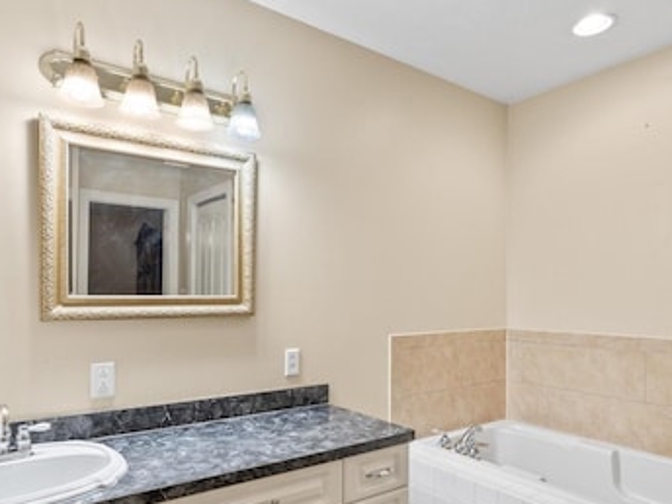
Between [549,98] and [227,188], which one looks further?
[549,98]

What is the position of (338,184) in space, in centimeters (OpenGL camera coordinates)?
(1, 29, -236)

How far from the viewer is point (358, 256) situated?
2.41 meters

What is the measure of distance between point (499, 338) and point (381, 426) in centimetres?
151

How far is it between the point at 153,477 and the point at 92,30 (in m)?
1.47

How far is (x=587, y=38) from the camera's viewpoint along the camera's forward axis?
8.09 ft

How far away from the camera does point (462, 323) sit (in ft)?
9.36

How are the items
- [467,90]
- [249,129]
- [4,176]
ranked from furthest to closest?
[467,90], [249,129], [4,176]

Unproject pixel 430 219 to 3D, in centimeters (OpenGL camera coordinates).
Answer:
(50, 15, -275)

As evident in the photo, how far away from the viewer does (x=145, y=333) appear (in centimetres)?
176

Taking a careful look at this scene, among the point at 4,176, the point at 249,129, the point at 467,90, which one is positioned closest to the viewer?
the point at 4,176

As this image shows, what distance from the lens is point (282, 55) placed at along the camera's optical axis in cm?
223

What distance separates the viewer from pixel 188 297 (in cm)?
184

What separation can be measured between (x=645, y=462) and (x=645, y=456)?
0.09ft

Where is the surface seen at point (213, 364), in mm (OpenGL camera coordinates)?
(-481, -448, -1905)

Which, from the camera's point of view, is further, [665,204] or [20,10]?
[665,204]

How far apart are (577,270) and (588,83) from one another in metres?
1.00

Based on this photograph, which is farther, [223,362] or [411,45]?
[411,45]

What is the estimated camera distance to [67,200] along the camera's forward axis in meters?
1.62

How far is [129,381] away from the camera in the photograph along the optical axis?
1703 millimetres

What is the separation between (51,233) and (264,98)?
39.8 inches

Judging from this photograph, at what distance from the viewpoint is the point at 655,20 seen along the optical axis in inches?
91.6

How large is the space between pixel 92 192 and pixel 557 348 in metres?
2.50
